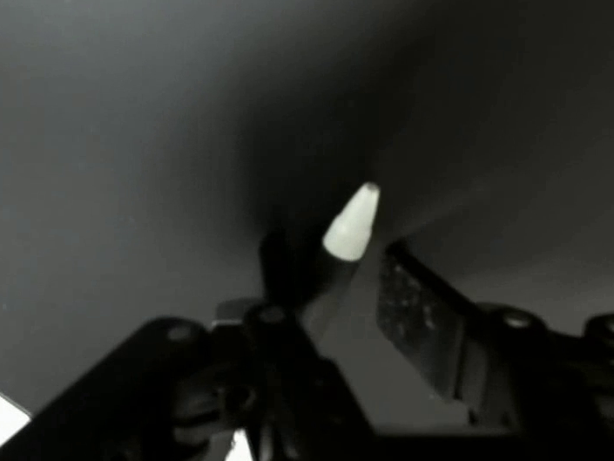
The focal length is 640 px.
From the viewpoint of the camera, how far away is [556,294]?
181 mm

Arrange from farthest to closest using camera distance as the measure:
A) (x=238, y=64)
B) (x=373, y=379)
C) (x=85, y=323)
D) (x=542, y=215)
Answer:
1. (x=85, y=323)
2. (x=542, y=215)
3. (x=238, y=64)
4. (x=373, y=379)

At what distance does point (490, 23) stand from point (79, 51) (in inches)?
3.42

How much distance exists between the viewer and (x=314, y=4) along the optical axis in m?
0.131

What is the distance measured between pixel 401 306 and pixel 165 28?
0.078 meters

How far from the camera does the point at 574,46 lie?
0.454 feet

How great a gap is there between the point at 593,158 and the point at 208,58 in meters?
0.091

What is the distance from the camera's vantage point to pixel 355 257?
0.168 metres

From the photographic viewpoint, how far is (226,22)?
0.132 metres

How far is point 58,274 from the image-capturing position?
0.174 meters

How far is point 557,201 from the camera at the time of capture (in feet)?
0.533

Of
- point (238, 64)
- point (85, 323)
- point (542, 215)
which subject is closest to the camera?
point (238, 64)

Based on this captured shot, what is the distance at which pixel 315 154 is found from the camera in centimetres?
15.2

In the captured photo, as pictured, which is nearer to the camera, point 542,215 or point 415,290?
point 415,290

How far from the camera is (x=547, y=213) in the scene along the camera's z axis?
0.539 ft

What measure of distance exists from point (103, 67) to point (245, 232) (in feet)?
0.181

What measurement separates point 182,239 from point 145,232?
0.010 m

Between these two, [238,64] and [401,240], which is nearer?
[238,64]

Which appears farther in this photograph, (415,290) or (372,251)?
(372,251)

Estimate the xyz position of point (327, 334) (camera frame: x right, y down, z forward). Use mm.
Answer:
(4, 20, 124)

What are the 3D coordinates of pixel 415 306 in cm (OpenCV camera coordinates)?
(2.3, 1.6, 14.1)

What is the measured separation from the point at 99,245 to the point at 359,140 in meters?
0.074

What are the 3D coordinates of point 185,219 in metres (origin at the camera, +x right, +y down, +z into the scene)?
(-0.031, -0.003, 0.163)
